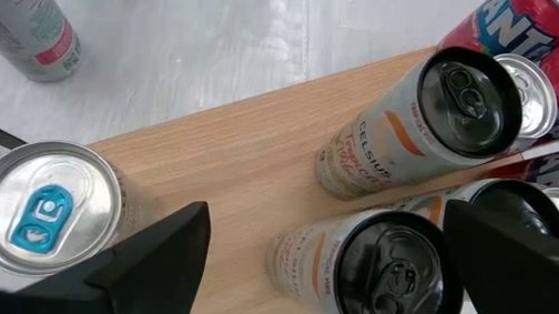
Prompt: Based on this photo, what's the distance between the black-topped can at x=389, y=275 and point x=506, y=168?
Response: about 9.1 inches

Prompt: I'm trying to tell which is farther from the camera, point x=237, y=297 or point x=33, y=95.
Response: point x=33, y=95

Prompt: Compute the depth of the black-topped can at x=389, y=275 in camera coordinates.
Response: about 5.5 inches

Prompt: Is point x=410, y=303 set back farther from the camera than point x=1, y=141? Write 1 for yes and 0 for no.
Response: 0

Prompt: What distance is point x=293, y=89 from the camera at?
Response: about 12.6 inches

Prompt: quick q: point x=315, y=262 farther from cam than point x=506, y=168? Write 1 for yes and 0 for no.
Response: 0

